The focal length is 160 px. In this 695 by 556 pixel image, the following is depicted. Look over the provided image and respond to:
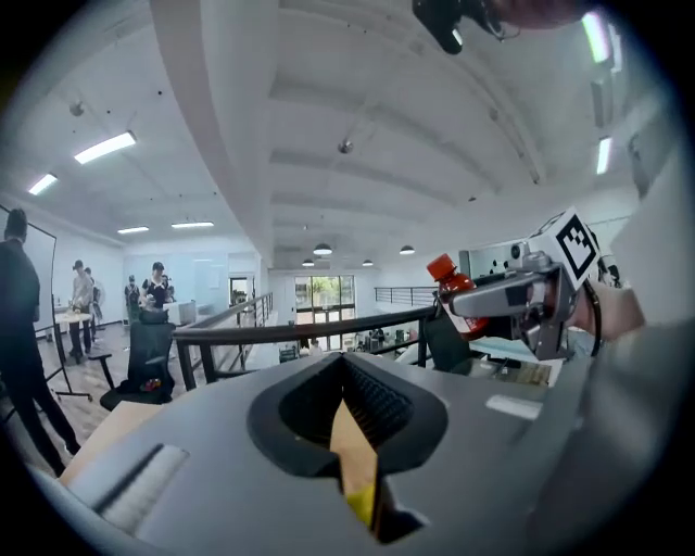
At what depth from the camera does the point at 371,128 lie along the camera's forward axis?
2.26 meters

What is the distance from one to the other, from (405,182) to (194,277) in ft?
22.32

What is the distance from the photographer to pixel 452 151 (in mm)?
2586

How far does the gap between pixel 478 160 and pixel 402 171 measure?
1857mm

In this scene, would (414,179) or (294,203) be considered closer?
(414,179)

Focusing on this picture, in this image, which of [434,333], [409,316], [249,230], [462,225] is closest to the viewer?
[434,333]

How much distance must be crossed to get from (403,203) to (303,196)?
3207mm

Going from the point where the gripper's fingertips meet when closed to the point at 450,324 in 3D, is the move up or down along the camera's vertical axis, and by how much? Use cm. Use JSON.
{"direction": "down", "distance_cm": 28.6}

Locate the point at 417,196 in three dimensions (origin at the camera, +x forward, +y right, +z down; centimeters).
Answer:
(460.0, 222.1, -252.4)

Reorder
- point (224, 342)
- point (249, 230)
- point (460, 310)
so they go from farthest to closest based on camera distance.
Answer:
point (249, 230), point (224, 342), point (460, 310)

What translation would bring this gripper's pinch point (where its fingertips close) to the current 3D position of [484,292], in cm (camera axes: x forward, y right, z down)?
(1.7, 12.2, -3.8)

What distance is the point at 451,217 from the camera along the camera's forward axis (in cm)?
561.2

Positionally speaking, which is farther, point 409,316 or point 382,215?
point 382,215

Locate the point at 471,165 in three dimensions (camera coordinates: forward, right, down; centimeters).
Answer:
(290.0, 298.9, -265.3)

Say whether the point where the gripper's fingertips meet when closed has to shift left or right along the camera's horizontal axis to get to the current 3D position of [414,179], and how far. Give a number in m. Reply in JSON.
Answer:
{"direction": "right", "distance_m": 1.801}

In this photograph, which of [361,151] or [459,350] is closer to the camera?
[459,350]

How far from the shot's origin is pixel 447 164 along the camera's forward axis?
3.08m

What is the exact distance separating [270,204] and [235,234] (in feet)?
5.20

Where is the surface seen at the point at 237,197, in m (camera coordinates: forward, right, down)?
(1.489, -1.186, -0.865)

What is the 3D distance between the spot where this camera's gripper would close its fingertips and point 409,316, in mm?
1068

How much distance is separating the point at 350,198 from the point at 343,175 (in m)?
1.03

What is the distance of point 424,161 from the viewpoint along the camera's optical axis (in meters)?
3.08

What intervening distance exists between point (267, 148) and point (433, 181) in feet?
13.67

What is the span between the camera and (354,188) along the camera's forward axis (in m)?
4.14

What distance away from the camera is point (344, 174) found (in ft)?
11.70

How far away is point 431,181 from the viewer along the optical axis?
3856 mm

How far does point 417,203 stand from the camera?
5045 mm
